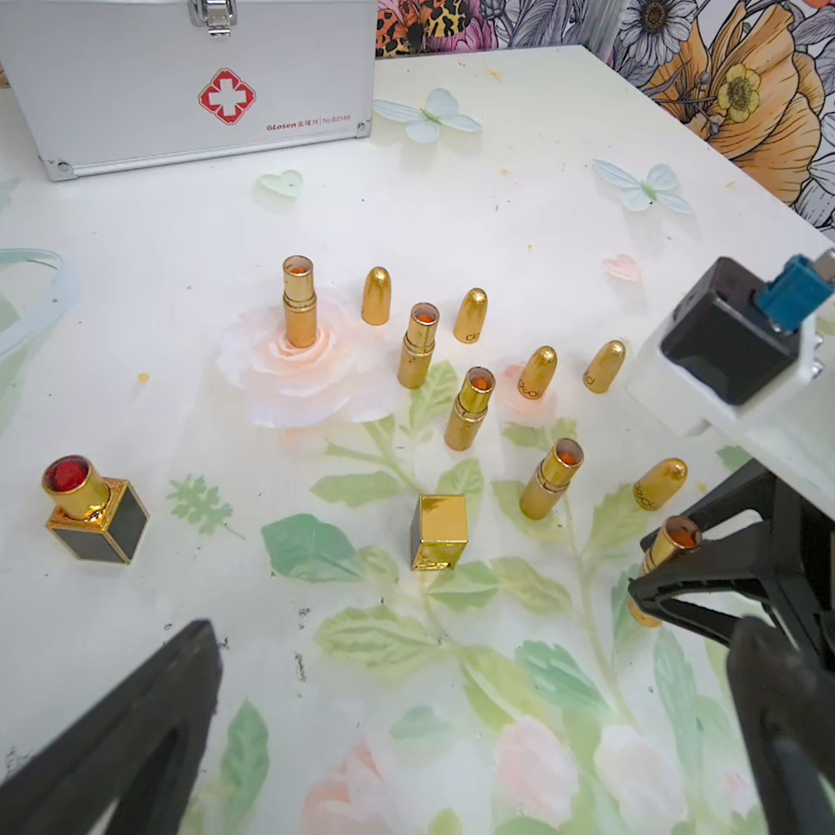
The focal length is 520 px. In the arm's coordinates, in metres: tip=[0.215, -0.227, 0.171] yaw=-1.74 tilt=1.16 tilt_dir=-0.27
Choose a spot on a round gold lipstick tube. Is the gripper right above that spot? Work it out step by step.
Round gold lipstick tube: pixel (468, 409)
Going straight down, the gripper lands at: (395, 740)
Error right in the picture ~ 0.024 m
Error up in the picture ~ 0.141 m
Picture right, in the arm's axes = (cos(yaw), sin(yaw)) = (cos(-1.74), sin(-1.74)) = (-0.168, -0.986)
Picture up, in the arm's axes = (-sin(yaw), cos(yaw)) = (0.986, -0.168)
Move = error right * picture right + error up * picture up = 0.024 * (-0.168, -0.986) + 0.141 * (0.986, -0.168) = (0.135, -0.047) m
Target = tip + move = (0.215, -0.227) + (0.135, -0.047) = (0.350, -0.274) m
Length of the move = sqrt(0.135**2 + (-0.047)**2) = 0.143 m
Lined up (within 0.02 m)? 0.143 >= 0.02, so no
